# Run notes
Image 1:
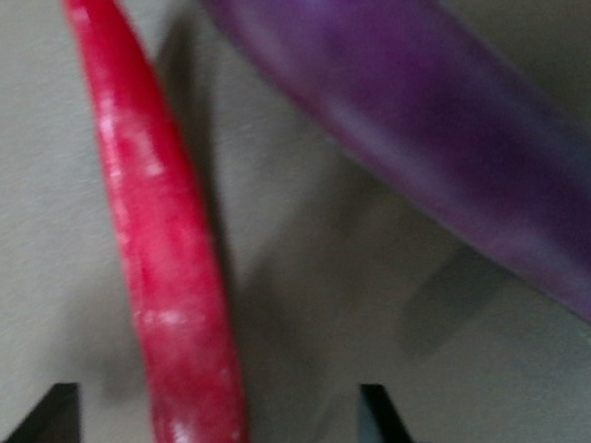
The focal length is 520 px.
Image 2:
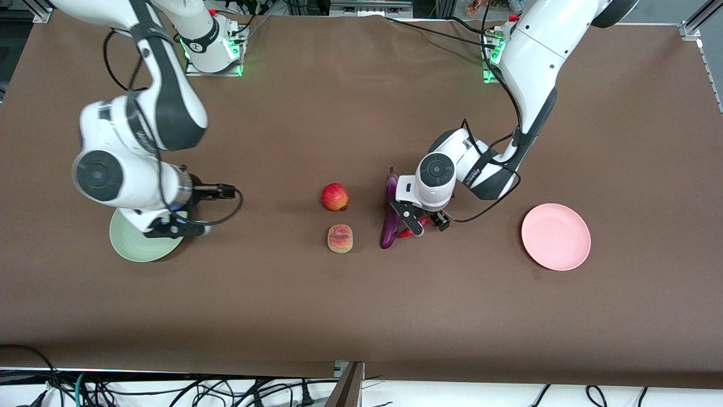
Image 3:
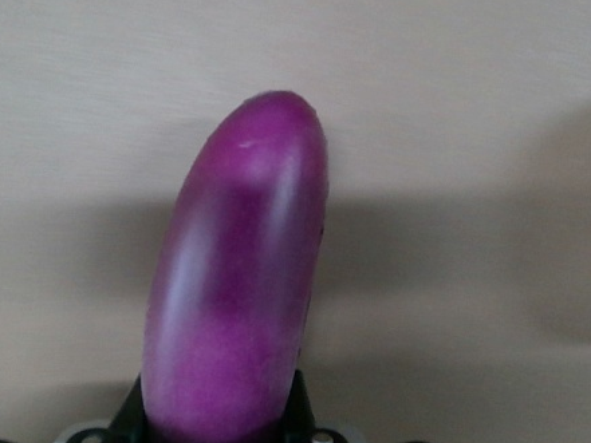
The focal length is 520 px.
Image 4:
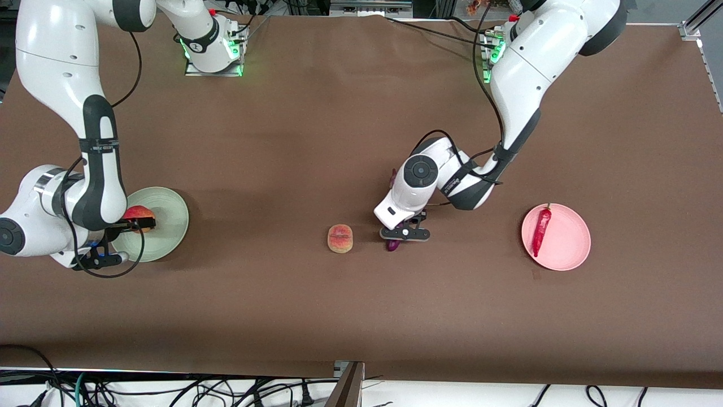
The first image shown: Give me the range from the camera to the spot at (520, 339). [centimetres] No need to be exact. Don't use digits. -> Sixteen centimetres
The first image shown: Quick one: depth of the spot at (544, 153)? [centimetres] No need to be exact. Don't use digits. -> Twelve centimetres
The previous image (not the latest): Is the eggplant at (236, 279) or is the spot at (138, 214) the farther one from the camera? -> The spot at (138, 214)
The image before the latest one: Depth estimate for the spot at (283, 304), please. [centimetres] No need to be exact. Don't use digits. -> Twelve centimetres
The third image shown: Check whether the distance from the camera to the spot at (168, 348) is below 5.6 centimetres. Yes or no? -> No
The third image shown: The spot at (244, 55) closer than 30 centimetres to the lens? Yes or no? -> Yes
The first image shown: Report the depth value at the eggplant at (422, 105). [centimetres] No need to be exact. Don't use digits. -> Eleven centimetres
